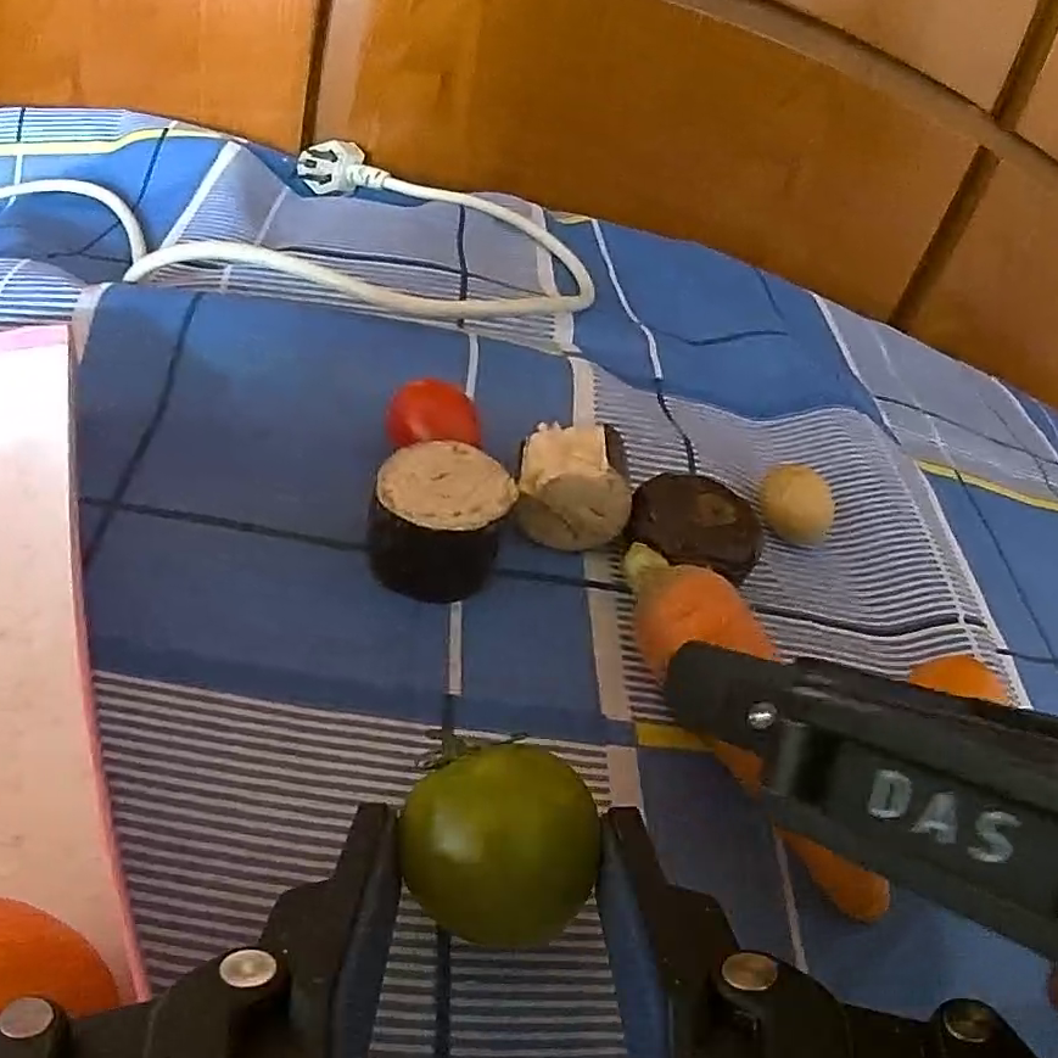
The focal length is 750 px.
Input: Would you mind estimating how wide the green tomato seen at column 503, row 827 is?
Output: 3.0 centimetres.
